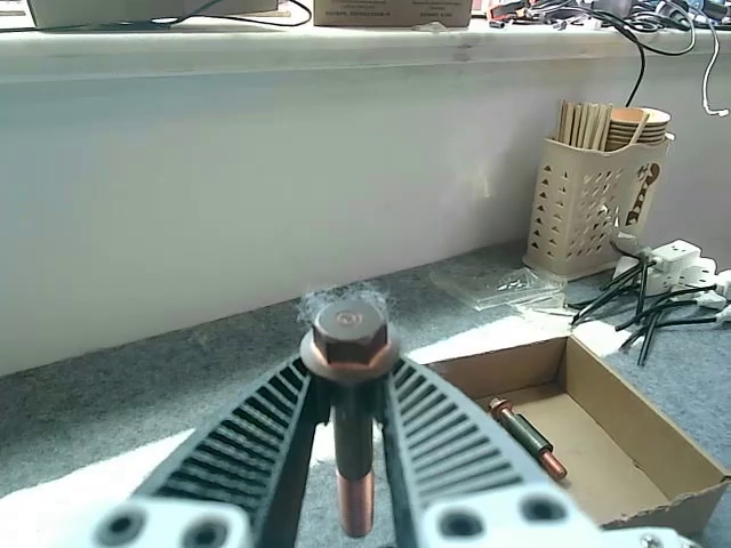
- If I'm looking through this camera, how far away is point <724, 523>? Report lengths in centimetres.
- 33.2cm
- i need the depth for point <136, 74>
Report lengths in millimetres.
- 375mm
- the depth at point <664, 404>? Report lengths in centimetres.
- 43.0cm
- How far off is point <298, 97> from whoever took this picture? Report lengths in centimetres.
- 47.0cm
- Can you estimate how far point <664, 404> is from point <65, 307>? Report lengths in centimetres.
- 51.4cm
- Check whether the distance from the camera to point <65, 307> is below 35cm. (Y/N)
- N
